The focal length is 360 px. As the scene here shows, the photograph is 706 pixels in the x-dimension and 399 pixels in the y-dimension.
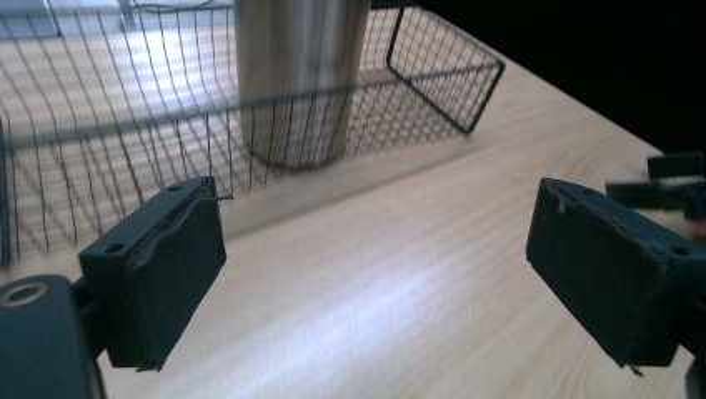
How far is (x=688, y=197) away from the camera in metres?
0.261

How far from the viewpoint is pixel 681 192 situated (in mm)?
267

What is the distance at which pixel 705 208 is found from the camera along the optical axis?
258 millimetres

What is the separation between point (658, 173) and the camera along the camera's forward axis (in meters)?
0.352

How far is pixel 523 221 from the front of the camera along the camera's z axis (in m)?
0.312

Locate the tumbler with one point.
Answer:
(300, 73)

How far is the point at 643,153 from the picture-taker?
0.421 metres

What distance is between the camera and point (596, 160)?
397 mm
